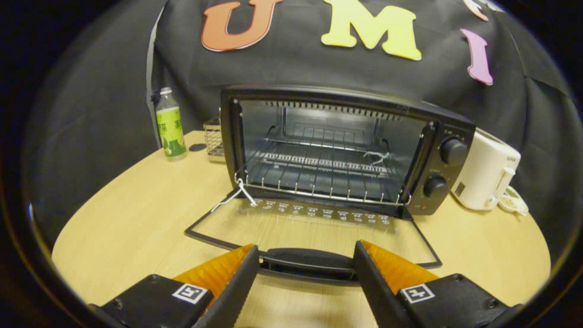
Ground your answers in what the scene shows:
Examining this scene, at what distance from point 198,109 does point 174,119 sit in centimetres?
28.1

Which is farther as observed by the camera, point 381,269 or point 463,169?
point 463,169

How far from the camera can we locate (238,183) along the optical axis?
10.79 inches

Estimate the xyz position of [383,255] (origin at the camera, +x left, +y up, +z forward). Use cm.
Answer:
(-6.2, -7.1, 10.8)

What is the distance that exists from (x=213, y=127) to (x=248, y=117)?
0.161m

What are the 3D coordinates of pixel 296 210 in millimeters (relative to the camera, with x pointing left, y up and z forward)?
(-7, -80, 282)

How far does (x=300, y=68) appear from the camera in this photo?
21.02 inches

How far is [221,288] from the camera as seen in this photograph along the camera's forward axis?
0.078 meters

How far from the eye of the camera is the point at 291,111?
0.440m

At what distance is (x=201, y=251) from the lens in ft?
0.663

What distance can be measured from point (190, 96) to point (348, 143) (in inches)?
23.25

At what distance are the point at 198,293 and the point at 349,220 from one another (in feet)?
0.783

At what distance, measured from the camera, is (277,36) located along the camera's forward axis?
1.639 ft

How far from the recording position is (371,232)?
236 millimetres

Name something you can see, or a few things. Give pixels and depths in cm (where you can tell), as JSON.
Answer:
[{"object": "green-labelled bottle", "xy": [170, 124], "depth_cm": 37.9}, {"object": "black toaster oven", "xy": [338, 145], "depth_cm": 41.6}, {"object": "small wire basket", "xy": [214, 140]}, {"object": "white appliance", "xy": [486, 177]}]

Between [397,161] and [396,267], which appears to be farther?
[397,161]

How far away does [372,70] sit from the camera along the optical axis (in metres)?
0.504

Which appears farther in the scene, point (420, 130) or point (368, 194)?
point (368, 194)
